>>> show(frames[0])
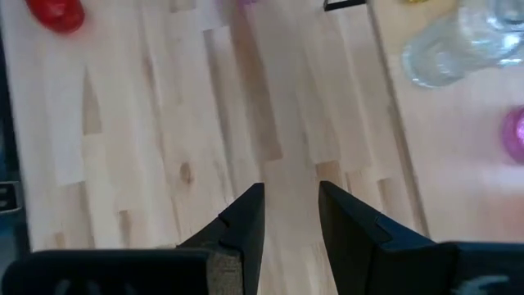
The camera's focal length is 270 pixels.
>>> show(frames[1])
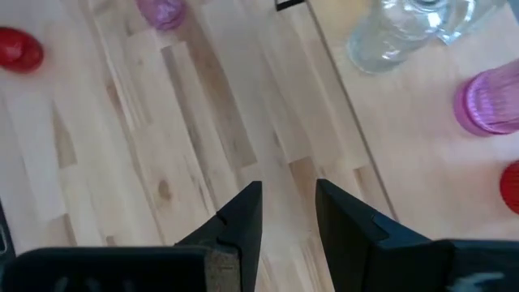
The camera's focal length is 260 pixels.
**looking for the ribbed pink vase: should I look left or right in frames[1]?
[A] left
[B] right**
[B]

